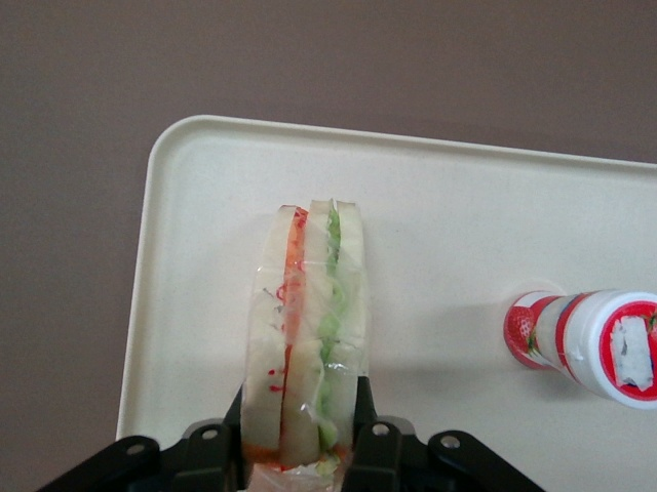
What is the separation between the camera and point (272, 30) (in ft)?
0.870

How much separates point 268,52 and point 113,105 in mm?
105

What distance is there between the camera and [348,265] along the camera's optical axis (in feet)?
0.474

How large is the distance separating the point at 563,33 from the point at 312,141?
0.201m

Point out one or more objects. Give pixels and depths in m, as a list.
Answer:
- sandwich (307, 319): 0.131 m
- tray (462, 216): 0.261 m
- cup (590, 337): 0.178 m

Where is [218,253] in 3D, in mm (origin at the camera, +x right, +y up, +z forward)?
(-70, -1, 245)

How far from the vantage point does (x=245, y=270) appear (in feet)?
0.806

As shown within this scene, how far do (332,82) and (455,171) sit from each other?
10.1 centimetres

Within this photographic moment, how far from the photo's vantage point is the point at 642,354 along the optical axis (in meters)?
0.178

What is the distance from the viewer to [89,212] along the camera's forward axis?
24.4 cm

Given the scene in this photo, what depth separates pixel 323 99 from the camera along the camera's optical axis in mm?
264

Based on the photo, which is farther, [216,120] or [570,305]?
[216,120]

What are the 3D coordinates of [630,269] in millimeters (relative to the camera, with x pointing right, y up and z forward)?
(203, -12, 269)

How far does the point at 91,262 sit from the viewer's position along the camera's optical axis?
24.1 centimetres

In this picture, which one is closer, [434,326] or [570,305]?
[570,305]

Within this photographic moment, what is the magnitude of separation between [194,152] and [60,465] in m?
0.200

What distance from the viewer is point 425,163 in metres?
0.262

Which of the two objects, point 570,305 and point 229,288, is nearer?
point 570,305
